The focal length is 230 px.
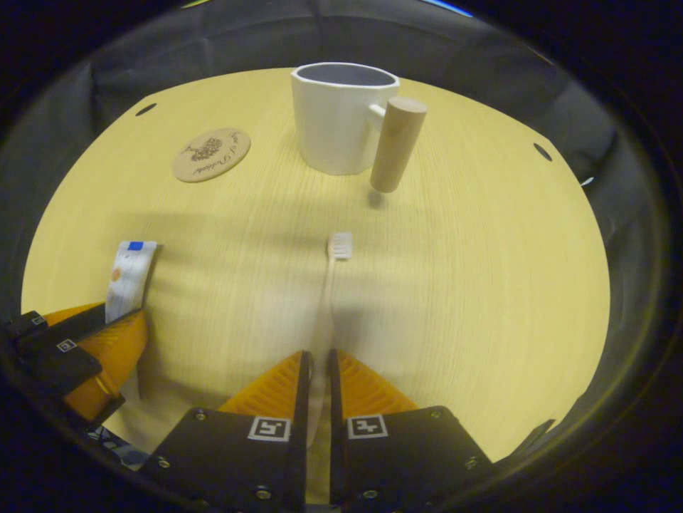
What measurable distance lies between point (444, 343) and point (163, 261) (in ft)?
0.808

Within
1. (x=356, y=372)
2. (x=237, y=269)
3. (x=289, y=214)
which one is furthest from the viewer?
(x=289, y=214)

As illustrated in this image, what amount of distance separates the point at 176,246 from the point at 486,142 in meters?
0.432

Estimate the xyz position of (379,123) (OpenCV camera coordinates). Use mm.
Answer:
(28, -100, 127)

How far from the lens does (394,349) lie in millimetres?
151

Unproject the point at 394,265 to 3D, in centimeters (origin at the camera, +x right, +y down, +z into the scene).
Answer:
(4.1, 0.8, 17.3)

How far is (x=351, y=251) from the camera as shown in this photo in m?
0.174

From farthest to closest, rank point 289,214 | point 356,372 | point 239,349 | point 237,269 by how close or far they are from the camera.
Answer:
point 289,214, point 237,269, point 239,349, point 356,372

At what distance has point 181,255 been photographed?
159mm

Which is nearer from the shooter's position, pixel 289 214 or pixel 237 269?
pixel 237 269

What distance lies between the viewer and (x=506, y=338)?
159 millimetres

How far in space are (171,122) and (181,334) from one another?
36.1cm

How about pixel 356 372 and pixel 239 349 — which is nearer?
pixel 356 372

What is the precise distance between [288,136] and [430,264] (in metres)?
0.208

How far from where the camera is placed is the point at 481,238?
0.191 meters

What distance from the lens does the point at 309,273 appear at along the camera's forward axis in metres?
0.165

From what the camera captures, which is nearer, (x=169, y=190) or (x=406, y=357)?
(x=406, y=357)

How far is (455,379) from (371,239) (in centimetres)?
15.0

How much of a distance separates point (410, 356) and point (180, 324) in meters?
0.180

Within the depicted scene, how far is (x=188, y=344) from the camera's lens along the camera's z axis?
13.5cm

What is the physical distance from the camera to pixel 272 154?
20.5cm

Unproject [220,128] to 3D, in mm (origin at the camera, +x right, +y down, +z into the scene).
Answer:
(-146, -185, 215)

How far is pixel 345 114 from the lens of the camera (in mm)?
130
